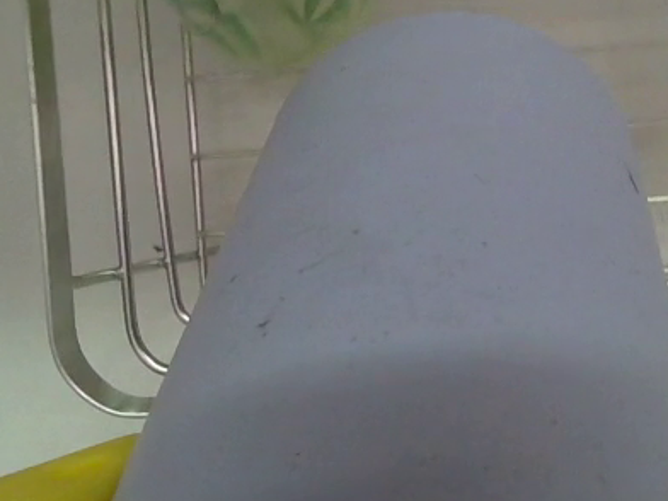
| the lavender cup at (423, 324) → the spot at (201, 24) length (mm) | 176 |
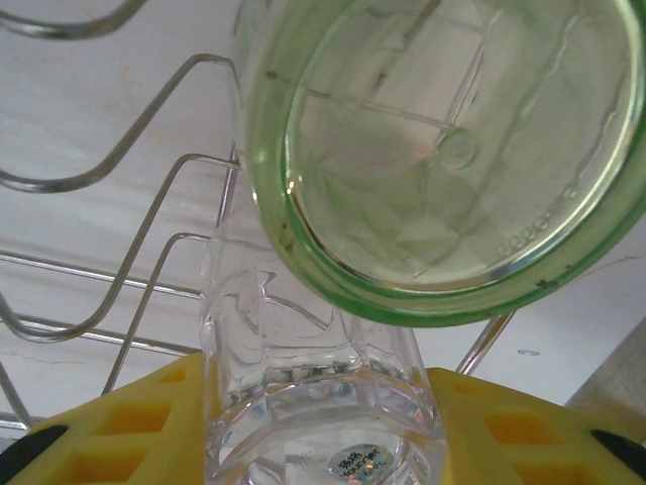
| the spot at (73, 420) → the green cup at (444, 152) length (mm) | 130 |
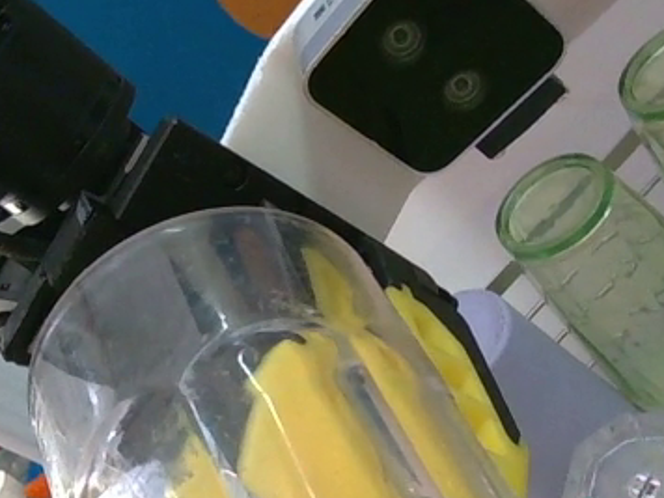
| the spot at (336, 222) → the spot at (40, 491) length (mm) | 908 |
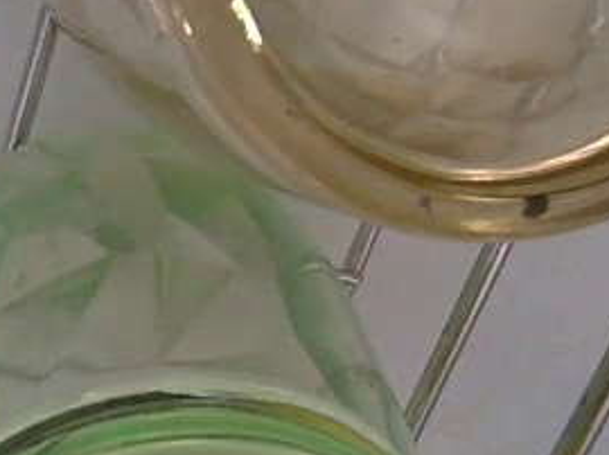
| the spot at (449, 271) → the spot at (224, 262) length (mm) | 98 |
